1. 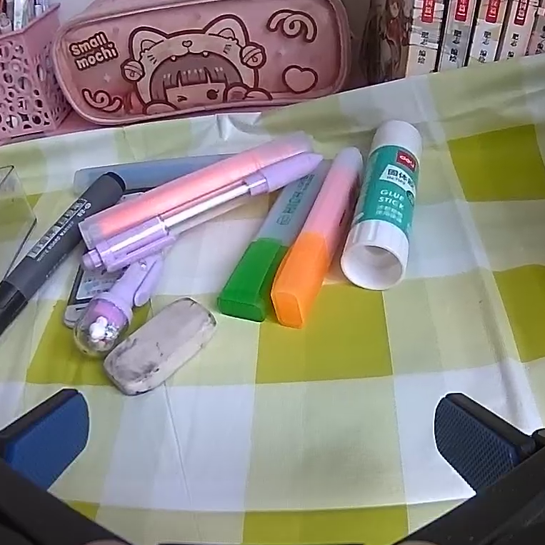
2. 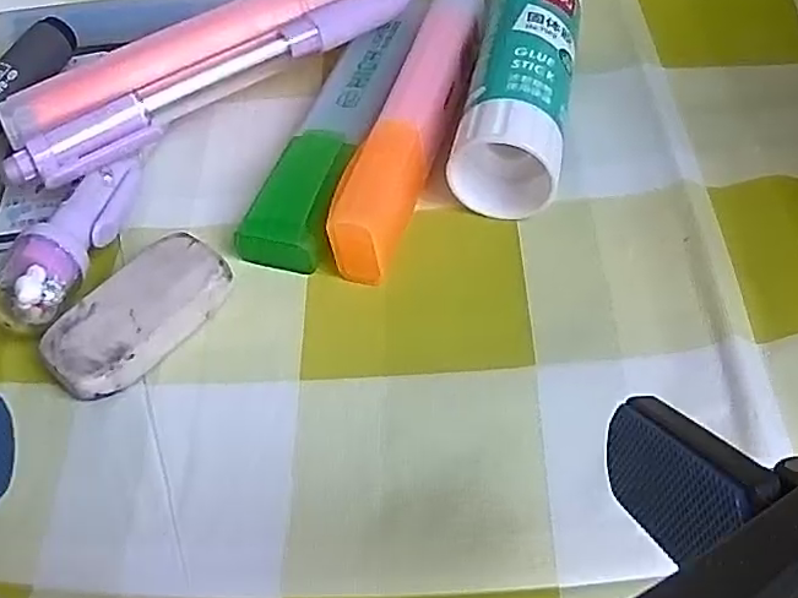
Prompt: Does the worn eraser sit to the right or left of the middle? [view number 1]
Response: Left

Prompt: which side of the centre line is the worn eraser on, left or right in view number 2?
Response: Left

